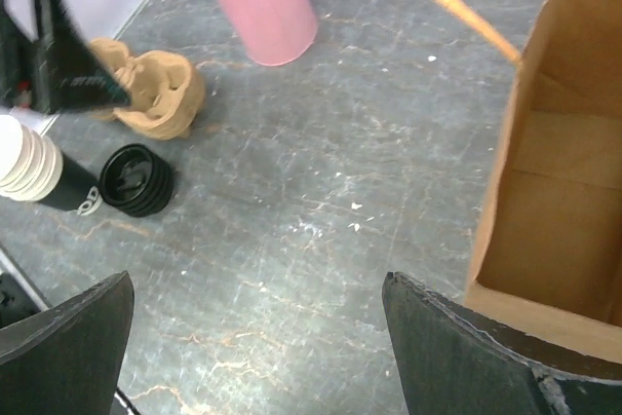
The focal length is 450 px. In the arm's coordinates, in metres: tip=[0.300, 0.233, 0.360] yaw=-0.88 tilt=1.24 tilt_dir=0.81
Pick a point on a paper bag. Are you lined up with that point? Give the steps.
Paper bag: at (585, 263)
Where the gripper would land if lowered straight down: (370, 349)
Error right in the picture ≈ 0.207 m
Error up in the picture ≈ 0.074 m
Picture right, in the arm's axes = (cos(yaw), sin(yaw)) = (cos(-0.88), sin(-0.88)) = (0.637, -0.771)
Picture up, in the arm's axes = (-sin(yaw), cos(yaw)) = (0.771, 0.637)
Move = error right × picture right + error up × picture up = 0.207 × (0.637, -0.771) + 0.074 × (0.771, 0.637) = (0.189, -0.112) m
Target = tip + move = (0.300, 0.233) + (0.189, -0.112) = (0.489, 0.121) m
Distance to move = √(0.189² + (-0.112)²) = 0.220 m
Lined up (within 0.02 m)? 0.220 ≥ 0.02, so no
